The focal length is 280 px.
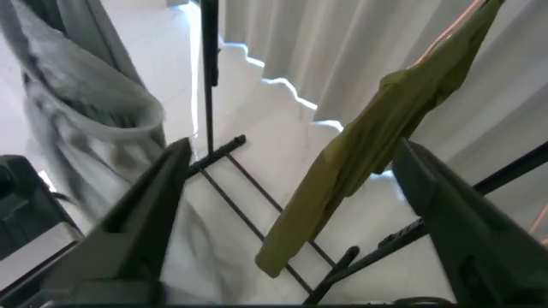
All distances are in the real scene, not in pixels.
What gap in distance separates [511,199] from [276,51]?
4.083ft

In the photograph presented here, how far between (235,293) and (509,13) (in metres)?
1.222

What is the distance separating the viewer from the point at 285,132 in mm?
1448

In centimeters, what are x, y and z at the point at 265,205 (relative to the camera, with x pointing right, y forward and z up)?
(-2.7, 119.3, -22.5)

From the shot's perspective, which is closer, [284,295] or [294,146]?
[284,295]

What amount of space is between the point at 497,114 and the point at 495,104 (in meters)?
0.033

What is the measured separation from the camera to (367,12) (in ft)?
3.502

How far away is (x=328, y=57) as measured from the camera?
4.366ft

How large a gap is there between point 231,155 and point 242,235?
0.387m

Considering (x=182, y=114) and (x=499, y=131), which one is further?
(x=182, y=114)

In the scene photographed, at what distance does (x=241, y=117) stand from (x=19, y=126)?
98.4 centimetres

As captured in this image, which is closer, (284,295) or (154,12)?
(284,295)

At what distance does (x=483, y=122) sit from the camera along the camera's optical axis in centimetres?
95.4

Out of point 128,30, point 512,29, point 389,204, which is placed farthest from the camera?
point 128,30

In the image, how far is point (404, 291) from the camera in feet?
3.588

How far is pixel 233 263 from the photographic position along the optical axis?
103.8 cm

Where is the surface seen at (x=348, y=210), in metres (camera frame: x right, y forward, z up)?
(0.346, 1.250, -0.260)

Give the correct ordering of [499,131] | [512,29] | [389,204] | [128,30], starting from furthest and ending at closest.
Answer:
[128,30], [389,204], [499,131], [512,29]

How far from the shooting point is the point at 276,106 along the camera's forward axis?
1.535 meters

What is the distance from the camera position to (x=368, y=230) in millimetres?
1213

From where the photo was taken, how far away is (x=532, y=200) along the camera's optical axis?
3.295 ft

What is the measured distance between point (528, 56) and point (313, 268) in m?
0.979

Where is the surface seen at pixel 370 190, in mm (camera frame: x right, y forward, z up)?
(471, 1328, -178)
